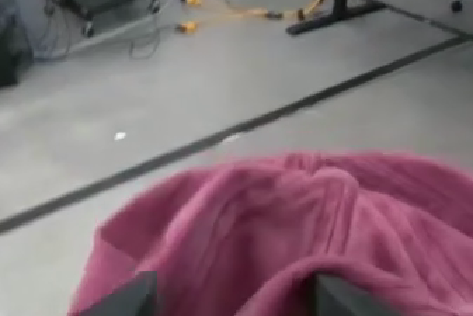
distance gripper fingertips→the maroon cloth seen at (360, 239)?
35 millimeters.
